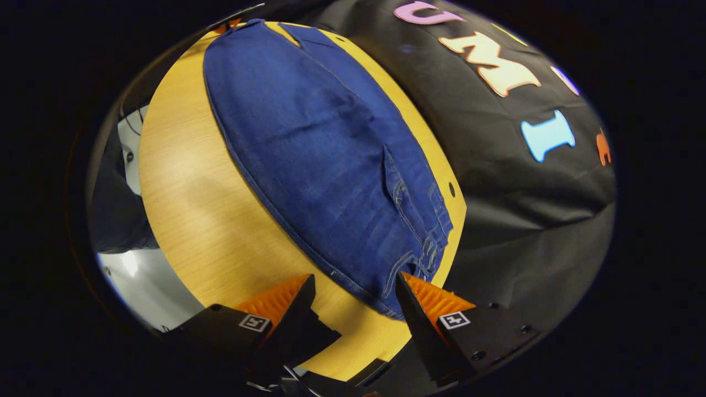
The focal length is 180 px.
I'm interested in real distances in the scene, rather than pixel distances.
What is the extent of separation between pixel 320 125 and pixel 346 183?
0.086 m

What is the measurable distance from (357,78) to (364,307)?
1.458 ft

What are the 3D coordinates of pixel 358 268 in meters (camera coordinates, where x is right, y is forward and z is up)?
(0.005, 0.172, -0.078)

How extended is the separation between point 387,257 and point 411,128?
0.392 m

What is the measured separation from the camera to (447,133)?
514 mm

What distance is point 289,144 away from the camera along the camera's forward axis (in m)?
0.157

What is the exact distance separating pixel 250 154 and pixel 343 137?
0.394ft

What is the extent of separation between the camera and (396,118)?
0.333m

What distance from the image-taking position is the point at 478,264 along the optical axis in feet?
2.012

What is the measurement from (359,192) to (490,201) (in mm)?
642

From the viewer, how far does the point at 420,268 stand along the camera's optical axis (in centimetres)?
22.7

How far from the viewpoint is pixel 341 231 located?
0.174 meters

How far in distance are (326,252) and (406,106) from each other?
0.544 metres

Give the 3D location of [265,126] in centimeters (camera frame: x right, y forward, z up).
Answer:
(-8.7, 14.2, 8.5)

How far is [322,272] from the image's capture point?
0.503 ft

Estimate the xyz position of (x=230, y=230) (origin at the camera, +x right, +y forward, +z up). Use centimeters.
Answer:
(-9.6, 11.0, -2.4)

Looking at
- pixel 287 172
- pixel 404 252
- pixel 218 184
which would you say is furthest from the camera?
pixel 404 252

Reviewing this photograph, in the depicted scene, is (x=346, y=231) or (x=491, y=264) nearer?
(x=346, y=231)

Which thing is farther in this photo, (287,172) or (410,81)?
(410,81)

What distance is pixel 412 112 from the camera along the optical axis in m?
0.490

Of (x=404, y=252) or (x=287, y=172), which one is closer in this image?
(x=287, y=172)

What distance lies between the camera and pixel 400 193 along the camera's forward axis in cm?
25.5

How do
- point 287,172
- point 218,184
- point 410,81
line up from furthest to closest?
point 410,81 > point 287,172 > point 218,184
